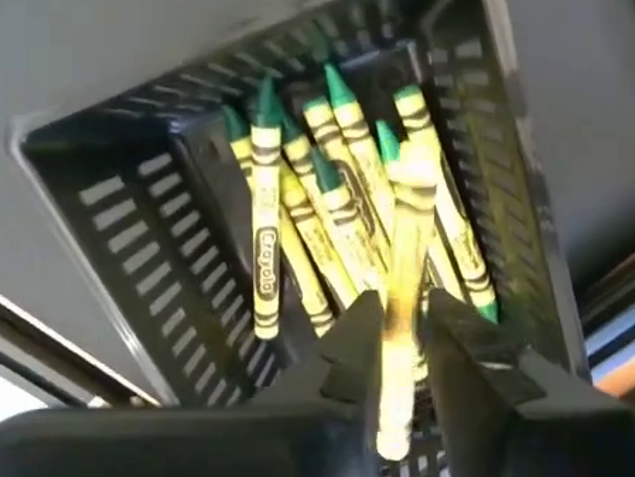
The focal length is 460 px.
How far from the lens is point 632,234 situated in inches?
5.97

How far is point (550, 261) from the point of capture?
10.1 cm

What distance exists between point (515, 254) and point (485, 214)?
0.018m

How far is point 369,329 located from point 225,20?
10.7 centimetres

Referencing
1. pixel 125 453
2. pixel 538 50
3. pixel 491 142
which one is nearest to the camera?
pixel 125 453

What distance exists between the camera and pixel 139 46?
0.148 m

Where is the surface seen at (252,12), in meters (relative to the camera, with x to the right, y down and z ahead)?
(-0.019, -0.068, 0.139)

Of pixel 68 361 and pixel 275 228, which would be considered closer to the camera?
pixel 275 228

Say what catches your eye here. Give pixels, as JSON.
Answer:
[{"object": "black mesh basket", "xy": [197, 288]}, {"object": "yellow-green crayon", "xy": [396, 331]}]

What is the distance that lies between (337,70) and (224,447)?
0.384 ft

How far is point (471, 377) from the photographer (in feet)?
0.237

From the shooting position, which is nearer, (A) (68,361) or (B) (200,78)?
(B) (200,78)

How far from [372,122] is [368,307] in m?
0.073

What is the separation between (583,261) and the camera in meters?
0.158

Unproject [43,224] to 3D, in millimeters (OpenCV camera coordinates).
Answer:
(-99, -5, 178)

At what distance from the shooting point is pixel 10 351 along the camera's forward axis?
201mm

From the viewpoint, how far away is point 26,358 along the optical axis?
202mm

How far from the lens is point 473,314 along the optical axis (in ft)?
0.285
